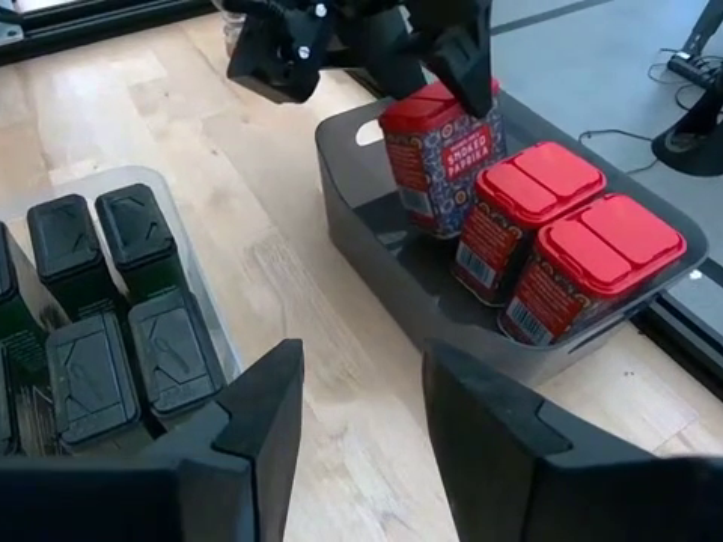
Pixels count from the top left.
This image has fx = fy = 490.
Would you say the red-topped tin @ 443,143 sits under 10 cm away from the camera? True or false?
false
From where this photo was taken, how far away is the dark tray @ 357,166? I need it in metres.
The dark tray @ 357,166 sits about 0.362 m away.
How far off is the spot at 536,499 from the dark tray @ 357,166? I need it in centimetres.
About 31.8 cm.
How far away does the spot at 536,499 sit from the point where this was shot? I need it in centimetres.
Maybe 6.3 cm.
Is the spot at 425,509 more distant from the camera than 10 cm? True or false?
true
